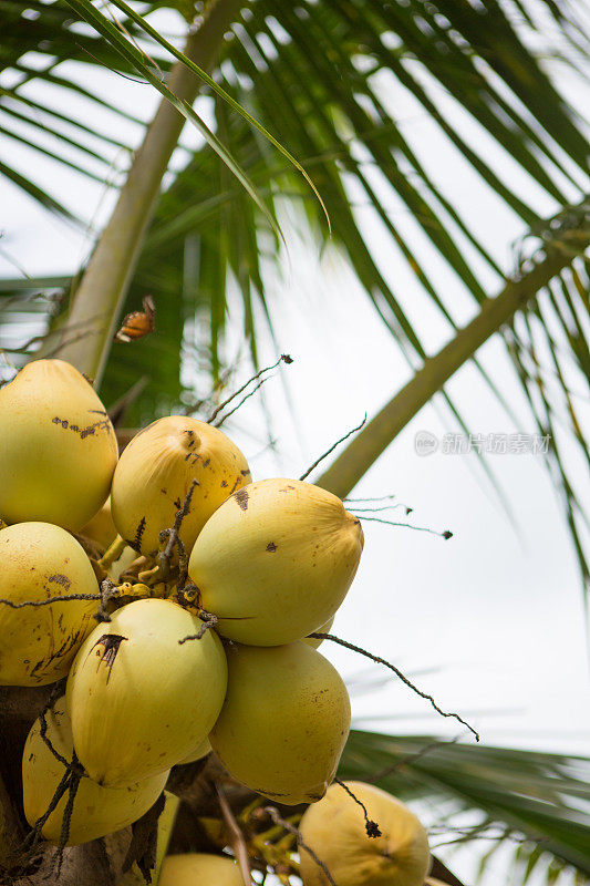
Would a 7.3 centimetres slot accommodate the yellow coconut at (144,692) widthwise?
no
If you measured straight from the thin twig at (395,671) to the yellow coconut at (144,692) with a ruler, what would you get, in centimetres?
30 centimetres
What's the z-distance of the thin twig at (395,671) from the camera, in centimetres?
146 centimetres
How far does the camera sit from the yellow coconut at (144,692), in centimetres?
134 centimetres
